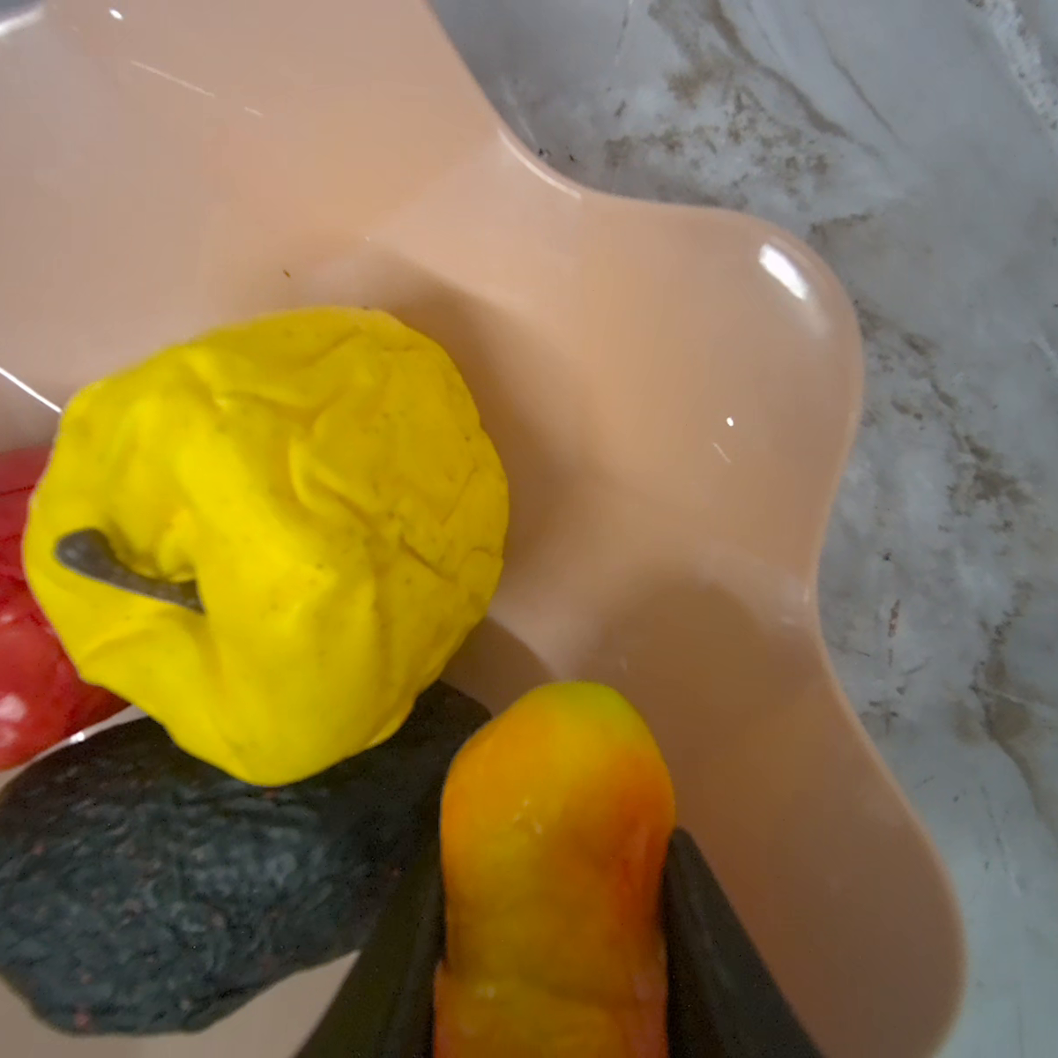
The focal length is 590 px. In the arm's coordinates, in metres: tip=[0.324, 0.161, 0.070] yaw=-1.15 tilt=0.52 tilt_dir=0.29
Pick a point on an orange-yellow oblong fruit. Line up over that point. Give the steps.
Orange-yellow oblong fruit: pixel (561, 795)
Going straight down, the gripper lands at: (550, 858)
Gap right in the image: about 0.000 m
Gap up in the image: about 0.017 m
Image right, in the arm's axes = (cos(yaw), sin(yaw)) = (cos(-1.15), sin(-1.15)) = (0.408, -0.913)
Image up, in the arm's axes = (-sin(yaw), cos(yaw)) = (0.913, 0.408)
Move = gap right * image right + gap up * image up = 0.000 * (0.408, -0.913) + 0.017 * (0.913, 0.408) = (0.016, 0.007) m
New position = tip + move = (0.324, 0.161) + (0.016, 0.007) = (0.340, 0.168) m
Distance to move = sqrt(0.016^2 + 0.007^2) = 0.017 m
Lined up before the move (within 0.02 m)? 0.017 < 0.02, so yes
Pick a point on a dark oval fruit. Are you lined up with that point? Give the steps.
Dark oval fruit: pixel (149, 883)
Going straight down, the gripper lands at: (550, 858)
Gap right in the image: about -0.063 m
Gap up in the image: about -0.003 m
Image right, in the arm's axes = (cos(yaw), sin(yaw)) = (cos(-1.15), sin(-1.15)) = (0.408, -0.913)
Image up, in the arm's axes = (-sin(yaw), cos(yaw)) = (0.913, 0.408)
Move = gap right * image right + gap up * image up = -0.063 * (0.408, -0.913) + (-0.003) * (0.913, 0.408) = (-0.028, 0.056) m
New position = tip + move = (0.324, 0.161) + (-0.028, 0.056) = (0.296, 0.217) m
Distance to move = sqrt((-0.028)^2 + 0.056^2) = 0.063 m
Lined up (within 0.02 m)? 0.063 >= 0.02, so no
